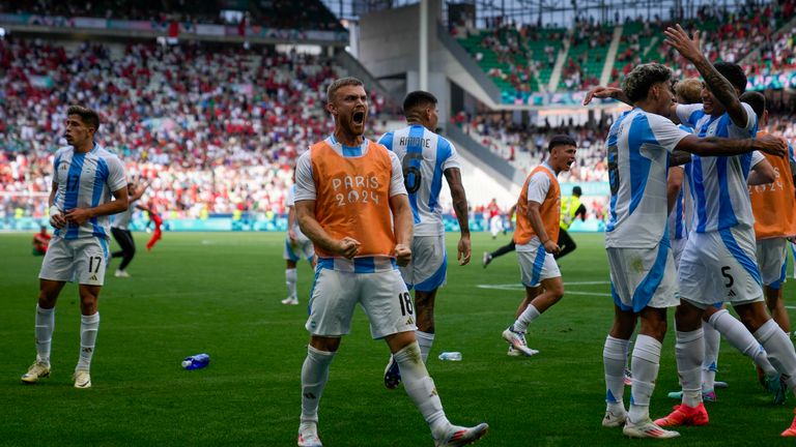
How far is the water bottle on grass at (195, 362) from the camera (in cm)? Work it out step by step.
Edge pixels: (181, 364), (210, 360)
True span ≈ 28.0 cm
Apparent span = √((210 − 181)² + (364 − 360)²) = 29 px
Focal length ≈ 1000 px
Depth = focal length × true span ÷ apparent span = 1000 × 28.0 ÷ 29 = 965.5 cm
